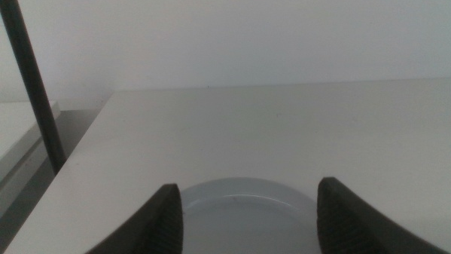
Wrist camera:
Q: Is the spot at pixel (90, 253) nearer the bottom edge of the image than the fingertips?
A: Yes
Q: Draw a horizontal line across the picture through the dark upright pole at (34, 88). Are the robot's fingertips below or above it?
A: Below
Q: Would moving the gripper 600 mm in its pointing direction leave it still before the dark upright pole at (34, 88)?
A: No
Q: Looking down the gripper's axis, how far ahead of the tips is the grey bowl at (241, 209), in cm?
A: 19.8 cm
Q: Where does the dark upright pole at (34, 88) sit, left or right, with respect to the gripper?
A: Left
